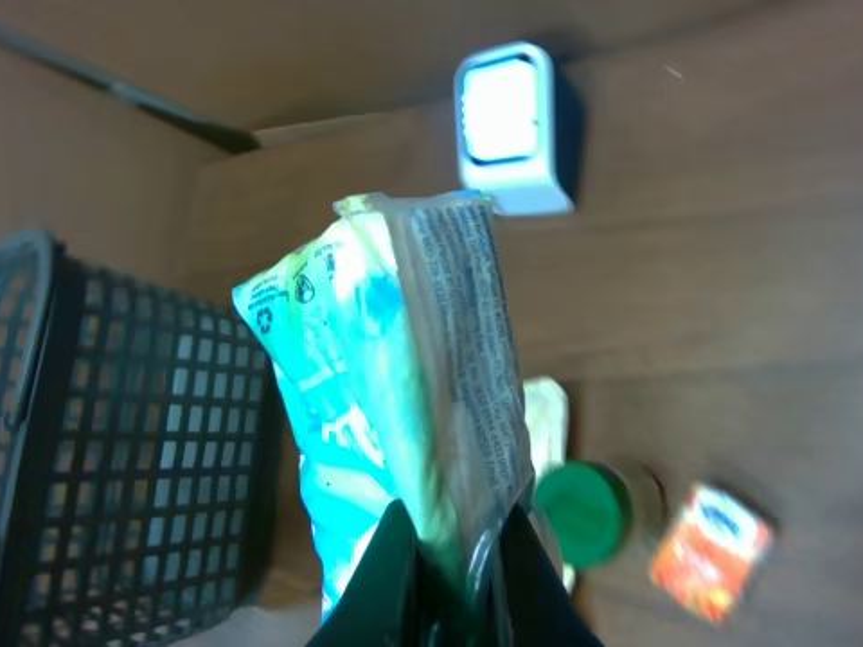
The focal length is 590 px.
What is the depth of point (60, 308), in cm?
48.4
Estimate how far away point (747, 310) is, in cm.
41.0
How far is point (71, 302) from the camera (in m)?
0.494
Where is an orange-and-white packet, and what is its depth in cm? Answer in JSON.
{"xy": [718, 540], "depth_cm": 36.7}
